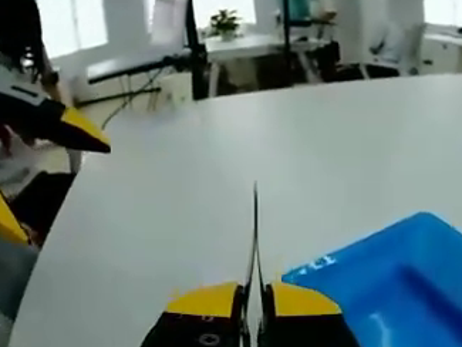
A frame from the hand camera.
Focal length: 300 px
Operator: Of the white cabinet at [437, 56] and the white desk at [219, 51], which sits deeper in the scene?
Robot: white cabinet
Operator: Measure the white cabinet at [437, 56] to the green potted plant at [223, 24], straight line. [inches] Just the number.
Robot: 89.9
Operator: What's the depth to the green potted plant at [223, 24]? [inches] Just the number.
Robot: 115.6
